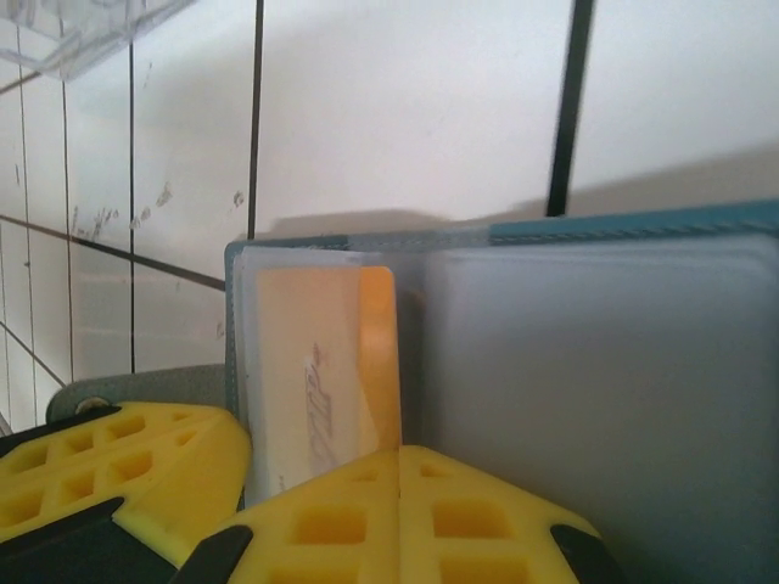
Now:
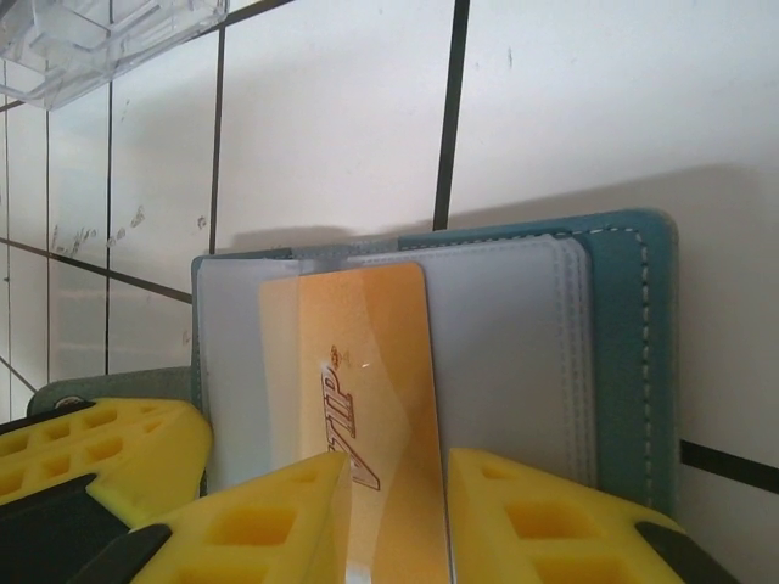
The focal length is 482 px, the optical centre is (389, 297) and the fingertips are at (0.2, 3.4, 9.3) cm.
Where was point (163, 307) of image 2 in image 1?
[194, 293]
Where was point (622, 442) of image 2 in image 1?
out of view
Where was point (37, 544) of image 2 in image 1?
[62, 577]
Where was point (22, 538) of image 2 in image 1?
[45, 571]
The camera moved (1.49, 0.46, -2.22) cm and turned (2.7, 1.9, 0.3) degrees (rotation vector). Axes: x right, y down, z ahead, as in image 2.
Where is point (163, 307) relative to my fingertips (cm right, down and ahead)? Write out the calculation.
Same point in image 1: (194, 293)
Lens distortion: small
Without the rotation = (194, 293) rotated by (-2.7, -1.9, -0.3) degrees = (175, 317)
Disparity in x = 175 - 163 = 12 px
Pixels from centre = 175 - 389 = -214 px
Depth = (focal length * move right - pixels from centre * move ahead) / disparity = (482 * 1.49 - (-214) * (-2.22)) / 12 = (718.18 - 475.08) / 12 = 243.1 / 12 = 20.3 cm
Right of the camera = (x - centre x) * depth / focal length = (163 - 389) * 20.3 / 482 = -9.5 cm
Down from the camera = (y - centre y) * depth / focal length = (307 - 297) * 20.3 / 482 = 0.4 cm
From the fingertips = (right, down, depth) - fingertips = (-9.5, 0.4, 20.3) - (0.2, 3.4, 9.3) = (-9.7, -3.0, 11.0) cm
Between the fingers? no
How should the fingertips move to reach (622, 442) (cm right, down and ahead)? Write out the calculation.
Same point in image 1: out of view, so can't triangulate
Depth: about 7.6 cm
Right of the camera = (x - centre x) * depth / focal length = (622 - 389) * 7.6 / 482 = 3.7 cm
Down from the camera = (y - centre y) * depth / focal length = (442 - 297) * 7.6 / 482 = 2.3 cm
From the fingertips = (right, down, depth) - fingertips = (3.7, 2.3, 7.6) - (0.2, 3.4, 9.3) = (3.5, -1.1, -1.7) cm
Between the fingers? maybe
